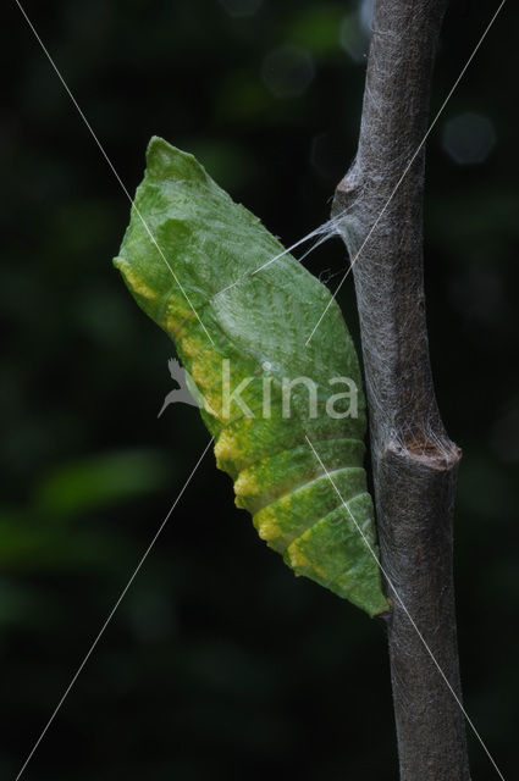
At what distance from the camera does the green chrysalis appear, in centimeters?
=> about 8.2 centimetres
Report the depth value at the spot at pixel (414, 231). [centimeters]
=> about 7.4 centimetres
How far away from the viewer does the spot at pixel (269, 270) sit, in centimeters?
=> about 8.6 centimetres
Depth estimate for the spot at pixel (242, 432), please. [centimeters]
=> about 8.3 centimetres
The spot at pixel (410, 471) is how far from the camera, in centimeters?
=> about 7.6 centimetres
